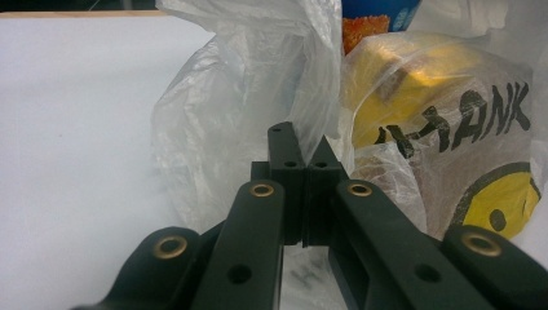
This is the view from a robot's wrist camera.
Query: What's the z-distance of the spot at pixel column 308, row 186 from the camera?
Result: About 8.4 centimeters from the camera.
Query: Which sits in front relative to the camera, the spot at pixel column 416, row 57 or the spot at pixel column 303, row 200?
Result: I'd say the spot at pixel column 303, row 200.
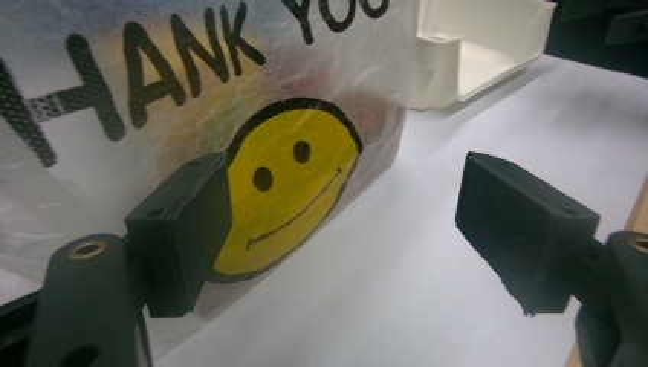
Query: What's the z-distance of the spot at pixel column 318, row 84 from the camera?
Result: About 16.7 centimeters from the camera.
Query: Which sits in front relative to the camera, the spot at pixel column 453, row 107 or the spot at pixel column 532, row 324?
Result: I'd say the spot at pixel column 532, row 324.
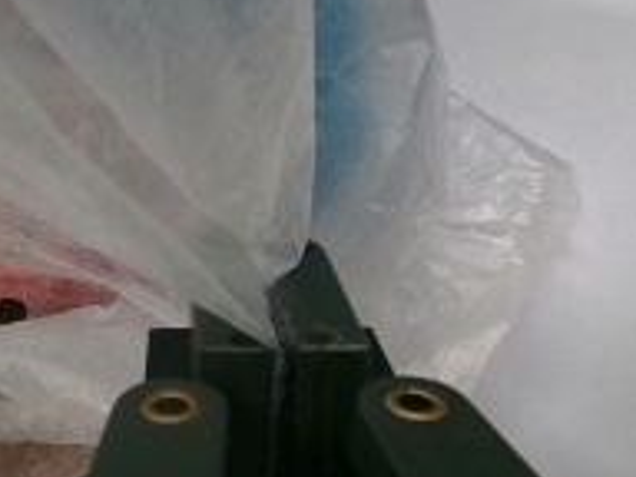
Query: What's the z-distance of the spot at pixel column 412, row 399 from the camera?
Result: About 7.3 centimeters from the camera.
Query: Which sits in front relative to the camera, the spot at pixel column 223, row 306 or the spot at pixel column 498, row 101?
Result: I'd say the spot at pixel column 223, row 306.
